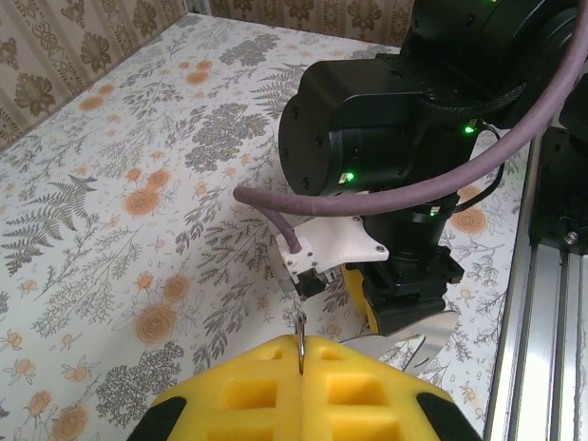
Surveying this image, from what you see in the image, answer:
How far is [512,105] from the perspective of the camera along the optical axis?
18.4cm

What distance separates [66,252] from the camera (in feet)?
1.42

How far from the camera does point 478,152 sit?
1.615 ft

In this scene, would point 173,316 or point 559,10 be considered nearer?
point 559,10

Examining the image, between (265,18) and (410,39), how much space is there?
0.70m

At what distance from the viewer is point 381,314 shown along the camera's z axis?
0.26 meters

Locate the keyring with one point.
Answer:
[299,328]

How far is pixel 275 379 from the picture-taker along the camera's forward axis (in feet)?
0.23

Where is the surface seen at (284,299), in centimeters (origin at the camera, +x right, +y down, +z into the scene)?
(-1.0, 8.1, 38.0)

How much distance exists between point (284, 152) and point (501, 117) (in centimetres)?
11.8

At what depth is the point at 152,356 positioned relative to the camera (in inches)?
13.90

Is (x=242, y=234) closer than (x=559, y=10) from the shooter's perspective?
No

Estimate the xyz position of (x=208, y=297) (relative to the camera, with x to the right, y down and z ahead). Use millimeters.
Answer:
(-89, 81, 387)

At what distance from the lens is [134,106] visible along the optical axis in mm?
606

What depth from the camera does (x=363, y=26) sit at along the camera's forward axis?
729 mm

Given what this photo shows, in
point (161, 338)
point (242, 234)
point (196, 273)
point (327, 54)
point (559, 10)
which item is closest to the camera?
point (559, 10)

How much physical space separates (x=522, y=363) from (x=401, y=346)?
10.7 cm

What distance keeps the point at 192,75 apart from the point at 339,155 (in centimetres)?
56.2
